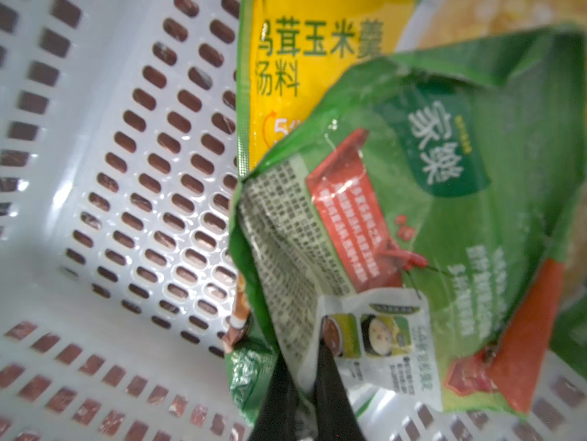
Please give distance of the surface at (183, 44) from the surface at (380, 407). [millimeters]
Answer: 191 mm
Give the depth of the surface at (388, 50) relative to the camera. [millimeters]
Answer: 71 mm
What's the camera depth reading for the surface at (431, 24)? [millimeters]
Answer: 67 mm
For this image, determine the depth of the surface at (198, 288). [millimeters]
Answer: 125 mm
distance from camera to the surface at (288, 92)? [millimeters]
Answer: 82 mm
